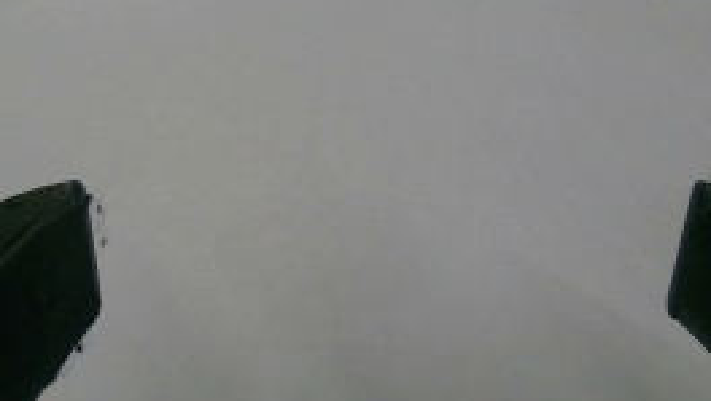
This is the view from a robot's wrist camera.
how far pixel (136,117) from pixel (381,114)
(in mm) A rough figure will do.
That's roughly 91 mm.
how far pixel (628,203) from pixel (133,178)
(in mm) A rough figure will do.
That's roughly 156 mm.
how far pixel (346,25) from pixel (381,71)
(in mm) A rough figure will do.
That's roughly 40 mm.
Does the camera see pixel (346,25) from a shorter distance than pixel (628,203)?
No
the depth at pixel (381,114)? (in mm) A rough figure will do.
212 mm from the camera.
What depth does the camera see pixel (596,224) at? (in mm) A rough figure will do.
Approximately 173 mm.
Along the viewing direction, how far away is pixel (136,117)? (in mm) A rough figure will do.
The camera is 214 mm from pixel (136,117).
